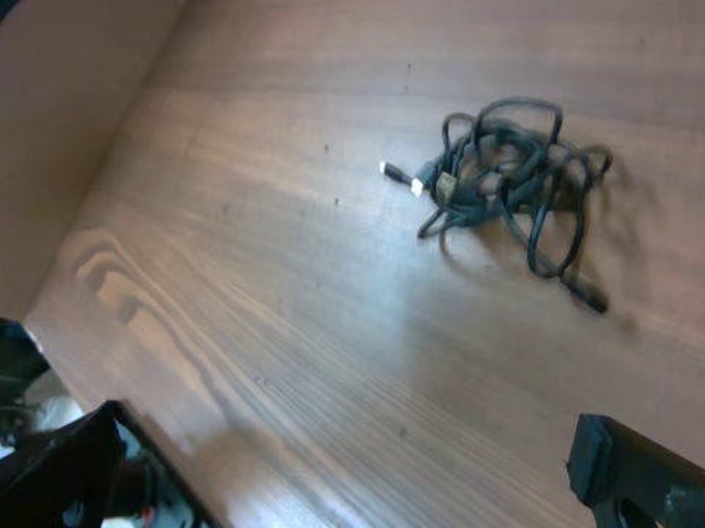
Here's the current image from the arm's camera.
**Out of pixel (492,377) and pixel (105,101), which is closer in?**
pixel (492,377)

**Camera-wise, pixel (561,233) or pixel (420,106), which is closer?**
pixel (561,233)

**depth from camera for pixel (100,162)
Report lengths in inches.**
35.7

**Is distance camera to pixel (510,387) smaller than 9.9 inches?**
No

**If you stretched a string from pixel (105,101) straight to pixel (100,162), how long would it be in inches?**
4.4

